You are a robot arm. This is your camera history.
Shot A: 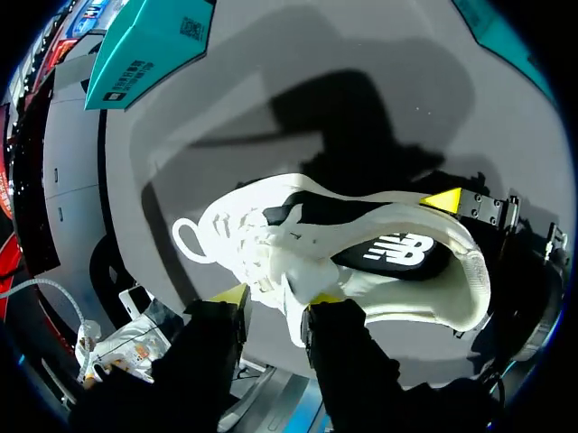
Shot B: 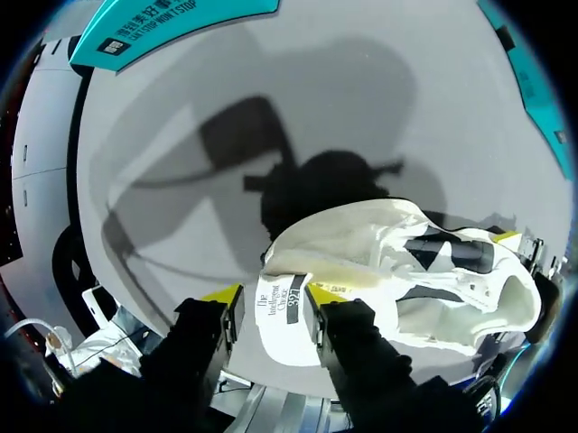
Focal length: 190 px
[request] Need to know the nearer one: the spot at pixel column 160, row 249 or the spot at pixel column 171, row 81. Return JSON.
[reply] {"result": "spot at pixel column 171, row 81"}
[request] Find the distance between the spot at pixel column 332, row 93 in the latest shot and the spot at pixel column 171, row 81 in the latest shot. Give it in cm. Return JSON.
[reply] {"result_cm": 21.1}
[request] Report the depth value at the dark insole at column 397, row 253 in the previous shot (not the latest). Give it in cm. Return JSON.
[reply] {"result_cm": 13.6}
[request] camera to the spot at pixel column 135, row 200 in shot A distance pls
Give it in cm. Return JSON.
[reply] {"result_cm": 39.2}
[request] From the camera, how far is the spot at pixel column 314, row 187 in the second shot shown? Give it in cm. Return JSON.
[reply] {"result_cm": 17.2}
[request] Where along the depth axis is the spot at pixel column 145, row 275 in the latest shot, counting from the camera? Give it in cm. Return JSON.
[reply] {"result_cm": 28.0}
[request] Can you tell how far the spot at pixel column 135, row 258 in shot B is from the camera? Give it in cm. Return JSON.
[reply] {"result_cm": 27.8}
